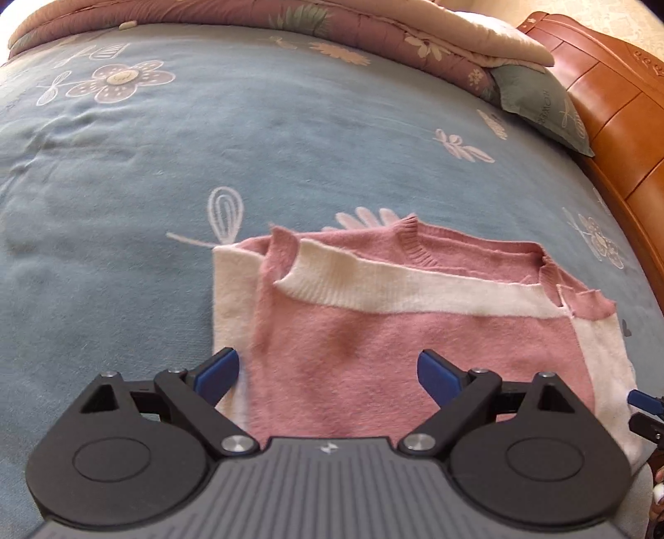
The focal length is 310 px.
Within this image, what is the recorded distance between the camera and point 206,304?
0.17 m

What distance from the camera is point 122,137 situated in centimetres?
23.2

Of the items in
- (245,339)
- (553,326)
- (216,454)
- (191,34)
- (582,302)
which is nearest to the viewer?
(216,454)

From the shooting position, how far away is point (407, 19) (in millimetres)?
597

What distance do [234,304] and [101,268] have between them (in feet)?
0.33

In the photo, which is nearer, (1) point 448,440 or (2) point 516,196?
(1) point 448,440

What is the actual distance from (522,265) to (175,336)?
0.33 metres

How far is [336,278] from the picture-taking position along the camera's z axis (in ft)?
0.61

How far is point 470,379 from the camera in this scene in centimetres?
9.4

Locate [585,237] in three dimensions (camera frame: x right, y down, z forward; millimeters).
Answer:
(488, -80, 433)

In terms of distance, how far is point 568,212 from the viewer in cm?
45.9

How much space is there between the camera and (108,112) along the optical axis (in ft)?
0.82

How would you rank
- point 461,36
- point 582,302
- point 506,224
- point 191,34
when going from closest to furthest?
point 582,302, point 506,224, point 191,34, point 461,36

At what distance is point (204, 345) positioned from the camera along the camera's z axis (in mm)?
161

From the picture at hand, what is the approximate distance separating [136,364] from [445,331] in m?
0.19

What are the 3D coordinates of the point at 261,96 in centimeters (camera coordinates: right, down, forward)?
(-8.5, -23.0, 33.5)

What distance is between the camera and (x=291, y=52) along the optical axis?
1.581 feet

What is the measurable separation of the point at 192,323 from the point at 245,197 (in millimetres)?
113

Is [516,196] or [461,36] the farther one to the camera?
[461,36]

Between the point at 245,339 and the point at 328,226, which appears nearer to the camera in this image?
the point at 245,339

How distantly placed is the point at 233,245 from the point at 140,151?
6.16 inches

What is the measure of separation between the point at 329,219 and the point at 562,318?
246mm

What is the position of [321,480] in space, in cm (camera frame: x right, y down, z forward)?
(-0.1, 3.9, 5.1)
